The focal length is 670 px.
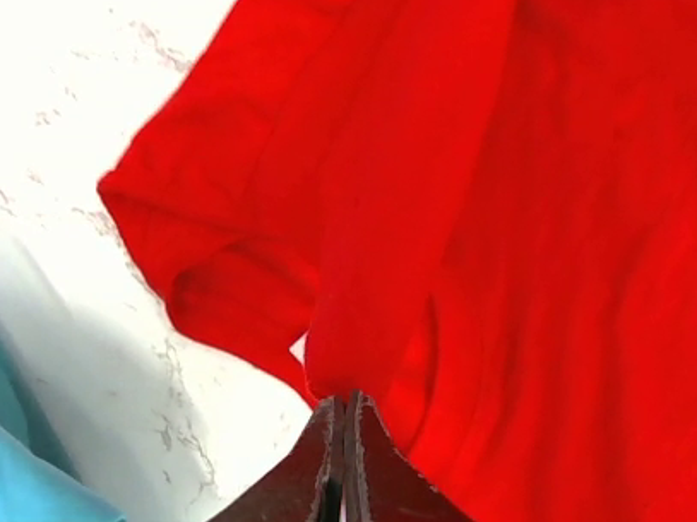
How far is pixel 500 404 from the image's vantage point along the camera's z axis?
31.1 centimetres

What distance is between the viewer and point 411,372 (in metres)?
0.320

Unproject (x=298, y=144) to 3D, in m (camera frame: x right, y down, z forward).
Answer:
(-0.024, -0.055, 0.331)

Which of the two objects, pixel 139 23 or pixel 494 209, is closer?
pixel 494 209

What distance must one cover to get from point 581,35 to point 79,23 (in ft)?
0.832

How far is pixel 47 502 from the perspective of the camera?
262 mm

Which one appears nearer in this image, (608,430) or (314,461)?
(314,461)

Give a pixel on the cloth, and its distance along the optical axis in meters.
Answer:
(514, 218), 0.307 meters

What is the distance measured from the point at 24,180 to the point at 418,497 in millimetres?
354

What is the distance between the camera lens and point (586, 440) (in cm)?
30.0

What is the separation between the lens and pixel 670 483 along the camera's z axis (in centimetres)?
29.1

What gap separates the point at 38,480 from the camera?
26.7cm

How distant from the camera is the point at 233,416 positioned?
34.9 centimetres

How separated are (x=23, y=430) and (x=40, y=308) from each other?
7.3 centimetres

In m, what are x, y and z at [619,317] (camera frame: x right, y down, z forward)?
(0.120, 0.025, 0.296)

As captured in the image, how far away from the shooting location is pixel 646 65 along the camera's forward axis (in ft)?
0.963

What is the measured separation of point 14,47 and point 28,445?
0.215 m
